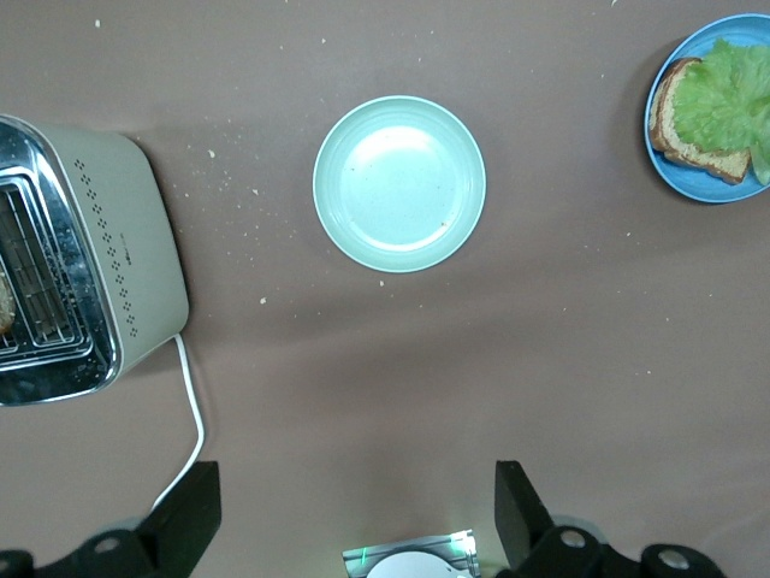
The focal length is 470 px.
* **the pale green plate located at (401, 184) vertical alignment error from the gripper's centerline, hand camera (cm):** 15.6 up
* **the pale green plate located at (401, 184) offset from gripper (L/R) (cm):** 2.4 to the right
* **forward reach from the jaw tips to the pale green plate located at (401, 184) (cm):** 40.2
